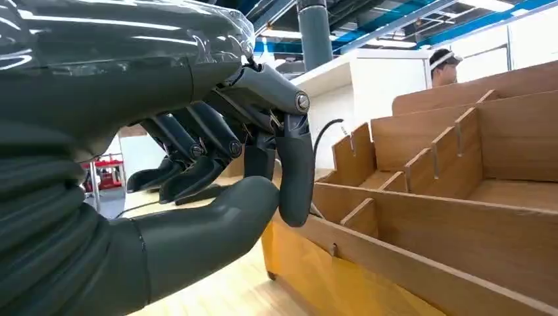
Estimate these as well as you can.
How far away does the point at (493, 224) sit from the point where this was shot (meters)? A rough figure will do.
Its depth is about 0.10 m.
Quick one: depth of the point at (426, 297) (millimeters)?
That's 95 mm.
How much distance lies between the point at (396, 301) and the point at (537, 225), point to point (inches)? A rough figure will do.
Around 2 in.
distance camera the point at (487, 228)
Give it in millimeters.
Close to 101 mm.
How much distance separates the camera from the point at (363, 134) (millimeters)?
I'd estimate 265 mm.
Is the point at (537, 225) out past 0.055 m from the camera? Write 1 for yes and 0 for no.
1
